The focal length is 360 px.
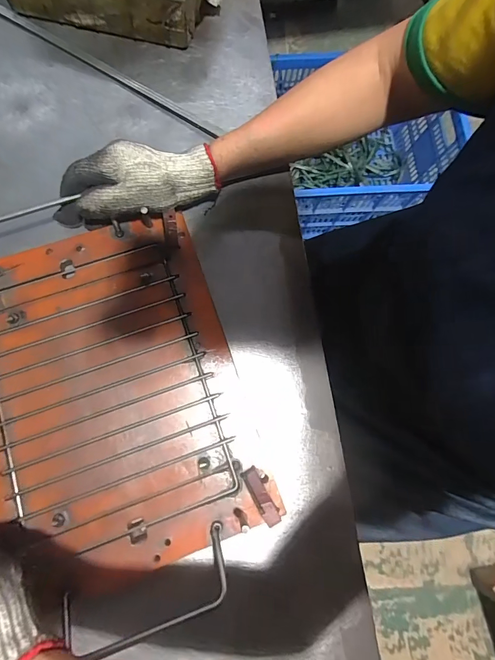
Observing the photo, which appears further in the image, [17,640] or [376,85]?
[376,85]

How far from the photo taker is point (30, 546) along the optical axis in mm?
316

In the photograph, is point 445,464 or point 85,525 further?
point 445,464

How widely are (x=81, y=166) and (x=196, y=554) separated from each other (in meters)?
0.356

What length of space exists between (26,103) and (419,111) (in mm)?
422

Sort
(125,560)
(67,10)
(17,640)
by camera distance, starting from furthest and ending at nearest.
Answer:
(67,10) > (125,560) > (17,640)

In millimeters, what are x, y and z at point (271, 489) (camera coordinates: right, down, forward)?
(19, 138, 347)

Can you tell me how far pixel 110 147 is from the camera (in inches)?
11.78

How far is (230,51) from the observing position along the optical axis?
0.403 m

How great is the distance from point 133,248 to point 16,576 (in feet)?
0.887

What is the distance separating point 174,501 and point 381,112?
1.315ft

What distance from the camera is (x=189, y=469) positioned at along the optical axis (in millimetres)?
339

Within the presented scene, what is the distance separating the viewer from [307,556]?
35.6 cm

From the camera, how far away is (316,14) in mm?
1213

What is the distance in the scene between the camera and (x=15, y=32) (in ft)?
1.225

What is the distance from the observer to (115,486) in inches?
12.96

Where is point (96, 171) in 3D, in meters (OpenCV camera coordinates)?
(-0.137, -0.144, 0.300)

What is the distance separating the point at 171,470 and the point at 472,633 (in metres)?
1.146

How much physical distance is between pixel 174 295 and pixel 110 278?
0.216 feet

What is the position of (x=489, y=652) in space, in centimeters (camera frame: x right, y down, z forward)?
(58.5, 77.6, 106.7)

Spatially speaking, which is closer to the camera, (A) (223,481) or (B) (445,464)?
(A) (223,481)

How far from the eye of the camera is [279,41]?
4.014 ft

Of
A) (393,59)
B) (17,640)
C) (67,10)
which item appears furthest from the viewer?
(67,10)
